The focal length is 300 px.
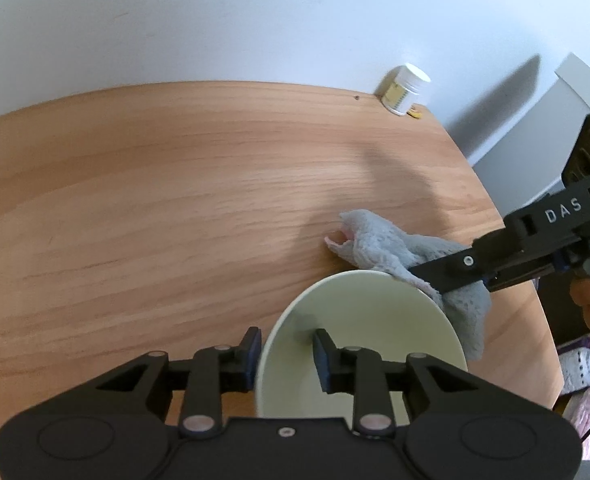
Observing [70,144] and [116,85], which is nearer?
[70,144]

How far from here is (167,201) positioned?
0.24m

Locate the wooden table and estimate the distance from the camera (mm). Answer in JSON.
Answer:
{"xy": [167, 186], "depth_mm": 245}

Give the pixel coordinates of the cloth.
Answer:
(381, 243)

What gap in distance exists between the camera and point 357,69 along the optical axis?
1.374ft

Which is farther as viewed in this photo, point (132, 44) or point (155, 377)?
point (132, 44)

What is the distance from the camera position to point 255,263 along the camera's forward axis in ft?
0.76

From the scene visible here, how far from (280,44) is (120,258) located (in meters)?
0.33

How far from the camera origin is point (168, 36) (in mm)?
273

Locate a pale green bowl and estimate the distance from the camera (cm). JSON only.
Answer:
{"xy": [369, 316], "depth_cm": 17.0}

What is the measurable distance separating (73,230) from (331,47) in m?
0.39

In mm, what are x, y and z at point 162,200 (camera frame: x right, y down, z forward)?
(-111, -34, 236)

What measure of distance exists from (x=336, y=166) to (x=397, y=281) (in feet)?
0.63

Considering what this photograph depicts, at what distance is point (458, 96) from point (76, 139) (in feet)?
2.23

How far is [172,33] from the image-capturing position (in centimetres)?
27.2

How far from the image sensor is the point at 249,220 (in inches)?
9.91

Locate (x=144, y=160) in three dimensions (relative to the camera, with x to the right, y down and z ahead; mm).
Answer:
(-140, -76, 253)

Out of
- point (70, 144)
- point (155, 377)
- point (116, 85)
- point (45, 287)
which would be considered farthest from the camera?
point (116, 85)

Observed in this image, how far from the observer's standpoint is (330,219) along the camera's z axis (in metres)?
0.28

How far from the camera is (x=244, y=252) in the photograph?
23.4 cm

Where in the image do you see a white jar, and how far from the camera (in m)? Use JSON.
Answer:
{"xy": [406, 89], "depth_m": 0.431}
